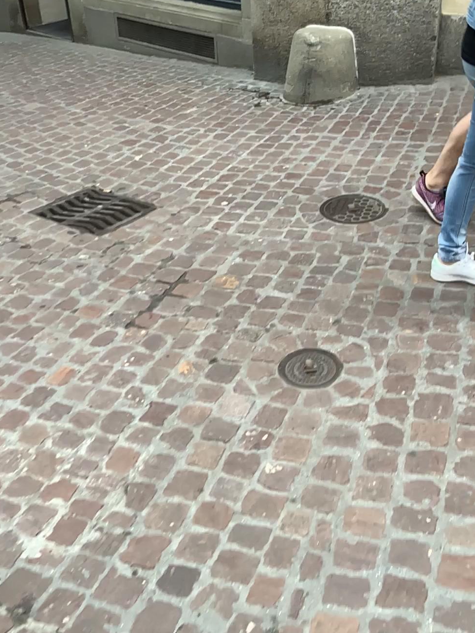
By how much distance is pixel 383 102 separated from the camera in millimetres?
4497

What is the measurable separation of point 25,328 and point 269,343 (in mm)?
899

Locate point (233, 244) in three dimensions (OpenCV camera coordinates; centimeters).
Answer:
(-2, -30, 323)

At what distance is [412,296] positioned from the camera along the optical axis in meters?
2.75

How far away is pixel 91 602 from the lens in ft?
5.95

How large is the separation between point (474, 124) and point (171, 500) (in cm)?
146

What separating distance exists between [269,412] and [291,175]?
5.78 feet

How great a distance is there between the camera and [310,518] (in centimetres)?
196

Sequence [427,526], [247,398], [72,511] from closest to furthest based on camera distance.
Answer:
[427,526], [72,511], [247,398]

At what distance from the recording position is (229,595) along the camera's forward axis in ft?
5.89

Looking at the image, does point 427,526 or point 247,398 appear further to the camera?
point 247,398

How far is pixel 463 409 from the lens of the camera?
223 cm

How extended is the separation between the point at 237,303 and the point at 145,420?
673 millimetres

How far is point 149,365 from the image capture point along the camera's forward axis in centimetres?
258

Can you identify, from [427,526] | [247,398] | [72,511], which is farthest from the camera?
[247,398]

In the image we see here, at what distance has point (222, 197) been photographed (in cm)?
365

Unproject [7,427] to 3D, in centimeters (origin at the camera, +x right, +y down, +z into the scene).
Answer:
(-68, 33, 237)

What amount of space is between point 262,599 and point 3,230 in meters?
2.36

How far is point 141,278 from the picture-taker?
3.08 m

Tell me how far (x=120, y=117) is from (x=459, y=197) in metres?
2.77

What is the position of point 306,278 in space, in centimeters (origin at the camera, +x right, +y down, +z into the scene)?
(26, -15, 294)
